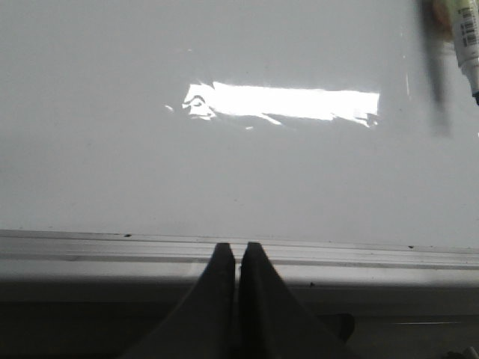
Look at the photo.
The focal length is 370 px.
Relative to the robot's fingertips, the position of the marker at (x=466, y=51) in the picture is higher.
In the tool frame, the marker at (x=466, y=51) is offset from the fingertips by 12.4 cm right, 5.8 cm up and 11.0 cm forward.
